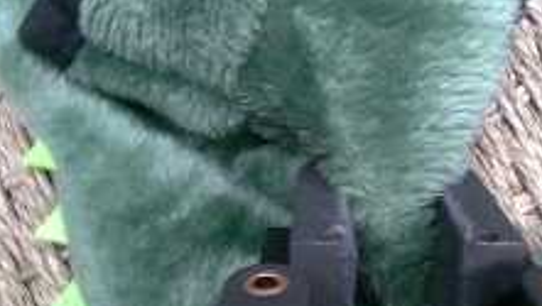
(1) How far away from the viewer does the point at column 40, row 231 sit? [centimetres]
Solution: 15.0 centimetres
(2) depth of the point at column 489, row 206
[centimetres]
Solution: 8.1 centimetres
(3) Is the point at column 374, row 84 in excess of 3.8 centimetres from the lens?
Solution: Yes
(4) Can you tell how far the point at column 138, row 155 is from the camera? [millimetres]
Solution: 111 millimetres
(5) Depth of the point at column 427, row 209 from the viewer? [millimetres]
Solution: 88 millimetres
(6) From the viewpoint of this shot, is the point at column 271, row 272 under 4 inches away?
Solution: Yes
